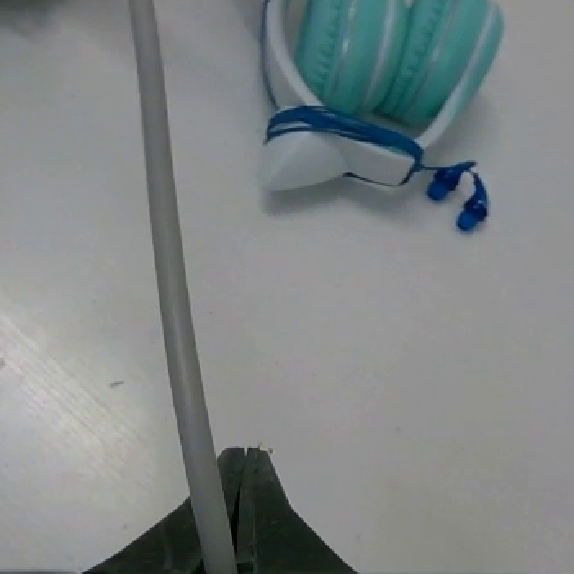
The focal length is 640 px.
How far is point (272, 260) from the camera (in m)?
0.365
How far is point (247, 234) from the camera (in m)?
0.368
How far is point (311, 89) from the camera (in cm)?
35.1
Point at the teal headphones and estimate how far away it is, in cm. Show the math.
Location: (380, 56)
Endpoints: (295, 61), (491, 61)
Span in pixels = 491 - 295 = 196 px
Physical span ~ 11.0 cm
Distance from the camera = focal length * physical span / span in pixels = 640 * 11.0 / 196 = 35.9 cm
